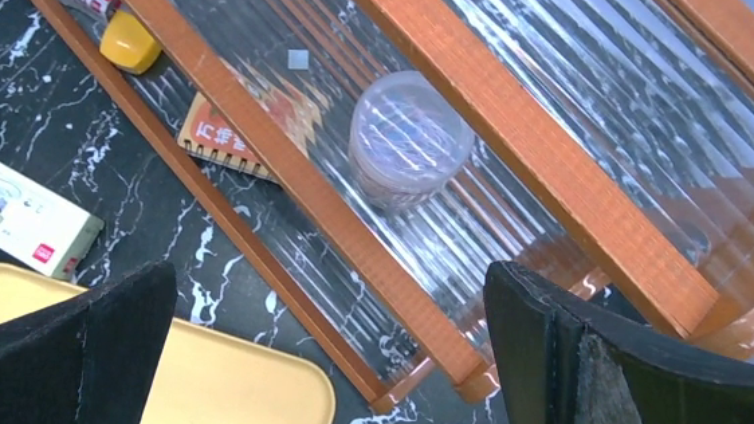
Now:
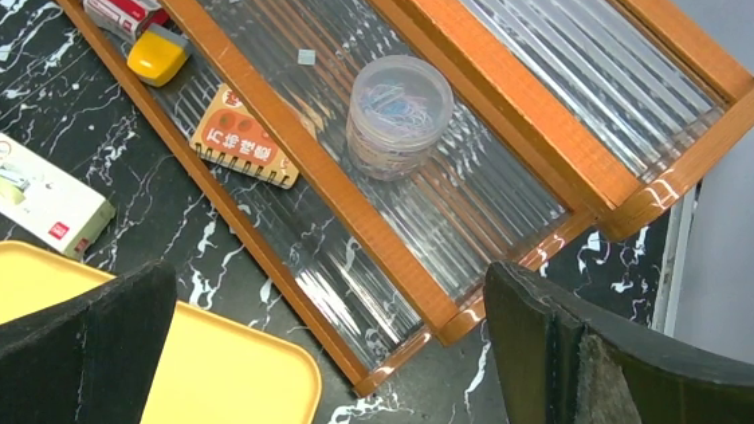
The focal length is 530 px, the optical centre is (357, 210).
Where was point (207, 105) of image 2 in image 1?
[194, 94]
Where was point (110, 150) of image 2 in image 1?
[92, 152]
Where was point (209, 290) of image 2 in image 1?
[212, 303]
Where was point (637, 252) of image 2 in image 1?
hidden
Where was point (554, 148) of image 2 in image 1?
[610, 255]
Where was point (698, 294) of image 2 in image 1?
hidden
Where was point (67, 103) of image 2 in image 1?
[40, 99]
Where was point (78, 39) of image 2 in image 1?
[44, 22]
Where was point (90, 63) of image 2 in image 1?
[60, 51]
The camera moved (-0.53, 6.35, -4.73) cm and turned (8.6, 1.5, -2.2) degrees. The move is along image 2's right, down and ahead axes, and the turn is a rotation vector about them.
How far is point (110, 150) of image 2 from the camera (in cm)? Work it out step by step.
Same point in image 1: (92, 152)
Lens distortion: small
Without the rotation = (92, 152) rotated by (-8.6, -1.5, 2.2) degrees = (77, 221)
Disparity in y = 221 - 150 = 71 px
Pixels from centre = 221 - 210 = 11 px
Depth = (focal length × move down - pixels from centre × move ahead) / disparity = (530 × 6.35 - 11 × (-4.73)) / 71 = (3365.5 - (-52.03)) / 71 = 3417.53 / 71 = 48.1 cm
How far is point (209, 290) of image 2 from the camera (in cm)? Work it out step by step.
Same point in image 1: (212, 303)
Lens distortion: small
Without the rotation = (212, 303) rotated by (-8.6, -1.5, 2.2) degrees = (186, 383)
Disparity in y = 383 - 290 = 93 px
Pixels from centre = 383 - 210 = 173 px
Depth = (focal length × move down - pixels from centre × move ahead) / disparity = (530 × 6.35 - 173 × (-4.73)) / 93 = (3365.5 - (-818.29)) / 93 = 4183.79 / 93 = 45.0 cm
